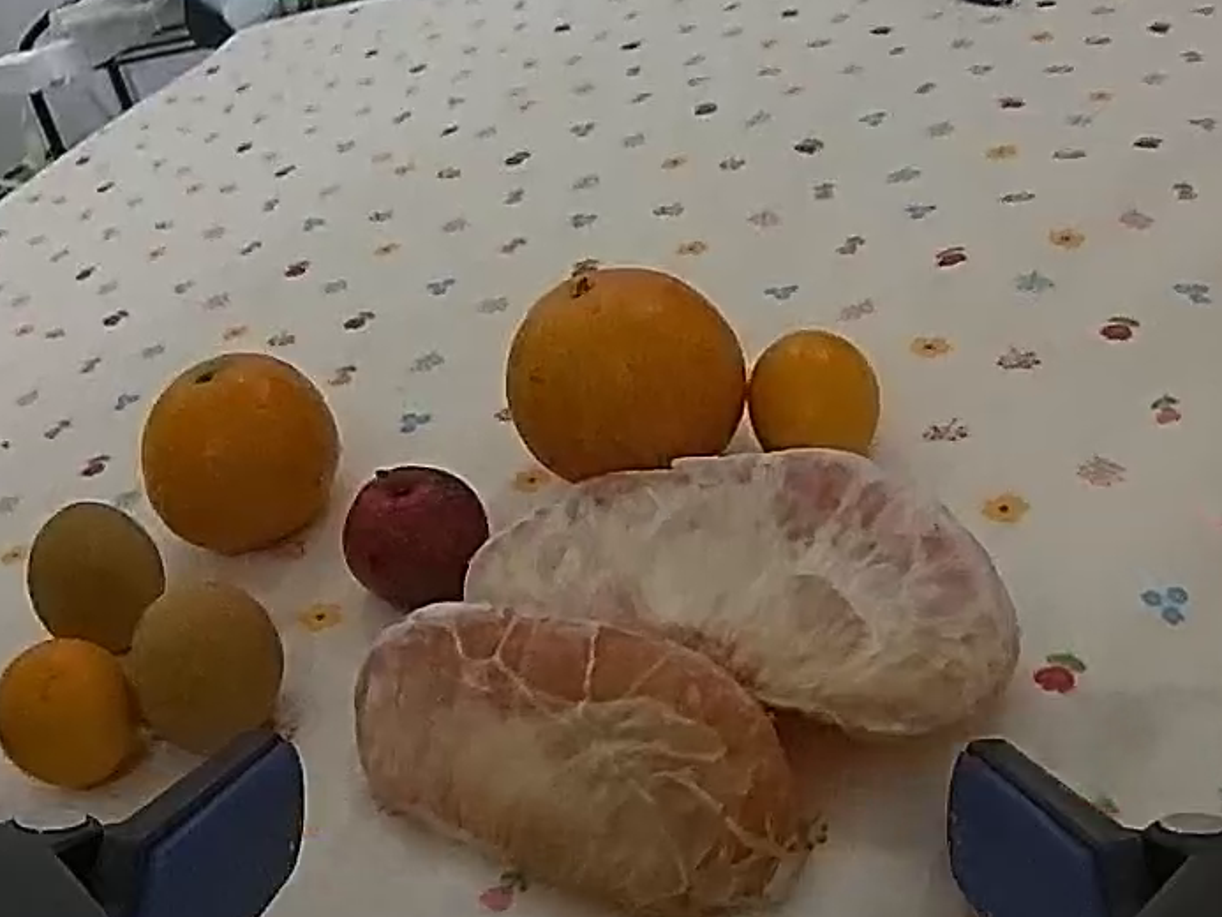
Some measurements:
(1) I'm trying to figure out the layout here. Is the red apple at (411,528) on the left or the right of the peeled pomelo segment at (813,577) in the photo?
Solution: Left
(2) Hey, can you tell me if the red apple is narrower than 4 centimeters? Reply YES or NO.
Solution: YES
